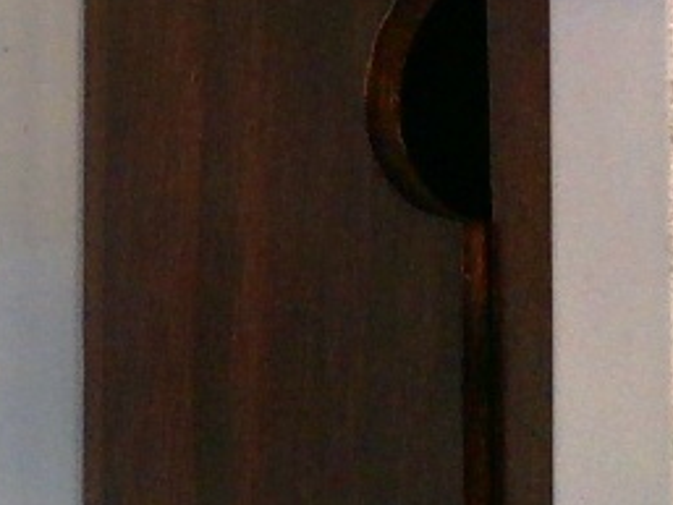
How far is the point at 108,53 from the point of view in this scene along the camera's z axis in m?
0.223

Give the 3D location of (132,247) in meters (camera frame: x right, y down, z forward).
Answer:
(-0.043, -0.001, 0.215)

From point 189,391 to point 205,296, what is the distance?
0.019 meters

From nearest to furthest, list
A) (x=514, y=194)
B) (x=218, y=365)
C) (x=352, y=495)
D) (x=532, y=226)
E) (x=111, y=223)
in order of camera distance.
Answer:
(x=532, y=226), (x=514, y=194), (x=352, y=495), (x=218, y=365), (x=111, y=223)

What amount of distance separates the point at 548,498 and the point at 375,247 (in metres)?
0.059

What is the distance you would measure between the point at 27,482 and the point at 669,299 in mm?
169

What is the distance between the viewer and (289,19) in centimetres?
17.4

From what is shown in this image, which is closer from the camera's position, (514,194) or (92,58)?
(514,194)

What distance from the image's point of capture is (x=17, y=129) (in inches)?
8.83

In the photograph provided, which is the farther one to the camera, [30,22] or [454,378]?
[30,22]

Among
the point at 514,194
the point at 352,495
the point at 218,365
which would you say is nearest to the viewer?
the point at 514,194

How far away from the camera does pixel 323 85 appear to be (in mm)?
168

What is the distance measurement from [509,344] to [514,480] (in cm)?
1.7

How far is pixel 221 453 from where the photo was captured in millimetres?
189

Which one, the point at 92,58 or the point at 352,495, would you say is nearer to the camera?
the point at 352,495

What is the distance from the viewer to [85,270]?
0.230 metres

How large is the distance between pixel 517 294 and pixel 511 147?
19mm

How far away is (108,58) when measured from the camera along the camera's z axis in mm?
223

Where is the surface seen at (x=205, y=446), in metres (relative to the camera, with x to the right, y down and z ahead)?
(-0.024, 0.036, 0.194)

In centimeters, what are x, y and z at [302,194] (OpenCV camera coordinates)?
(-0.6, -0.9, 17.2)

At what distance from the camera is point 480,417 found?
0.144 metres

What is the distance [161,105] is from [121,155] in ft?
0.060

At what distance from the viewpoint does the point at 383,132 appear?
15.8cm
